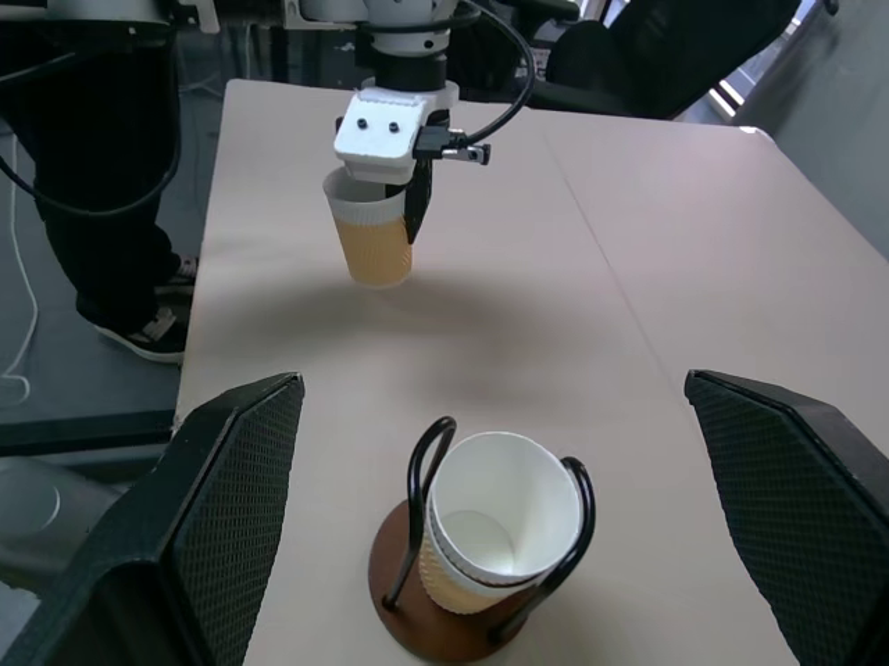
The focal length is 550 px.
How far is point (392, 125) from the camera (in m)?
0.318
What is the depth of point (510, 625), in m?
0.280
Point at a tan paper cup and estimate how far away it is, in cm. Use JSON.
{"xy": [368, 218], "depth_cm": 38.6}
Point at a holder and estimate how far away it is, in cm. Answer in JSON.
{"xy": [442, 637], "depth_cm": 30.8}
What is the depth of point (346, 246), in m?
0.424
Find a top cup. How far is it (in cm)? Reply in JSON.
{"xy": [504, 500], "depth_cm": 30.4}
